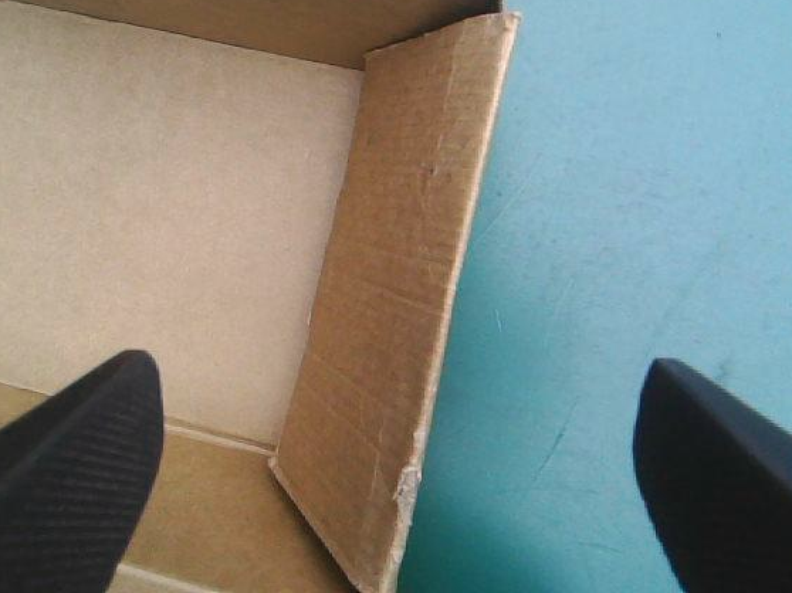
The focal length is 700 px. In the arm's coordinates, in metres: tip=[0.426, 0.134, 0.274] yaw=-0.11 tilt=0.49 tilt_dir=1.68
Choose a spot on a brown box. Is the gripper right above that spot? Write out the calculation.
Brown box: pixel (213, 152)
Spot straight below the gripper: (426, 364)
Gap right in the picture: about -0.104 m
Gap up in the picture: about 0.082 m
Picture right, in the arm's axes = (cos(yaw), sin(yaw)) = (cos(-0.11), sin(-0.11)) = (0.994, -0.110)
Picture up, in the arm's axes = (-sin(yaw), cos(yaw)) = (0.110, 0.994)
Move = gap right * picture right + gap up * picture up = -0.104 * (0.994, -0.110) + 0.082 * (0.110, 0.994) = (-0.094, 0.093) m
Target = tip + move = (0.426, 0.134) + (-0.094, 0.093) = (0.332, 0.227) m
Length of the move = sqrt((-0.094)^2 + 0.093^2) = 0.132 m
Lined up (within 0.02 m)? 0.132 >= 0.02, so no
